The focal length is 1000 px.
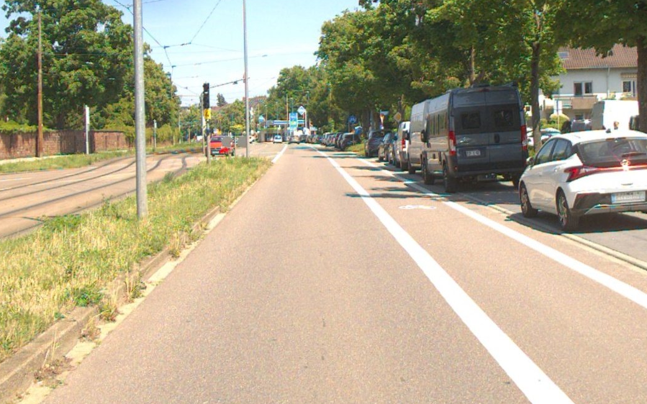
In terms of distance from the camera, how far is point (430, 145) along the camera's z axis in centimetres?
2899

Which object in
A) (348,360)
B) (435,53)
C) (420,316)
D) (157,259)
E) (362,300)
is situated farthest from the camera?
(435,53)

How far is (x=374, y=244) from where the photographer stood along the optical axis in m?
14.2

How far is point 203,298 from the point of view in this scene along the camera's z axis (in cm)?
957

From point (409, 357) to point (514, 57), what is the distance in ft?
82.2

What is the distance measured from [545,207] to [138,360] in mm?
11296

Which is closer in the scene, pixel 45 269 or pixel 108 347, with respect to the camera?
pixel 108 347

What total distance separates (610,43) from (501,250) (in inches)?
353

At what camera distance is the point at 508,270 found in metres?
11.5

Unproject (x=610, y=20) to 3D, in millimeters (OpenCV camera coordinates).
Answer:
(5695, -3421, 19729)

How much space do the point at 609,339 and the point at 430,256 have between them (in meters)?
5.17

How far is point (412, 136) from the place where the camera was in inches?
1424

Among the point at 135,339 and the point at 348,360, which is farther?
the point at 135,339

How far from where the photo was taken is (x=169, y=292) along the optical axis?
1000cm

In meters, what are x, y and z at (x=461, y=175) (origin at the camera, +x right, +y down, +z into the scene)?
(3.48, -0.63, 25.39)

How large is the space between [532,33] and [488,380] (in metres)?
27.3

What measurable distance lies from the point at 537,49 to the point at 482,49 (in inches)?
322

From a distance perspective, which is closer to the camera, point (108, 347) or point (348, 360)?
point (348, 360)

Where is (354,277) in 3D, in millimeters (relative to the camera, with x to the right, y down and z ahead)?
(333, 782, 11002)

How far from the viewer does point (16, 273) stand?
9.64m

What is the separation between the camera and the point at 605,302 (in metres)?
9.44

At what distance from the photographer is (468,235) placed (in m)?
15.4

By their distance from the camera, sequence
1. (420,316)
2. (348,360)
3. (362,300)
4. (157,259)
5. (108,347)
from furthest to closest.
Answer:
(157,259) > (362,300) > (420,316) > (108,347) > (348,360)
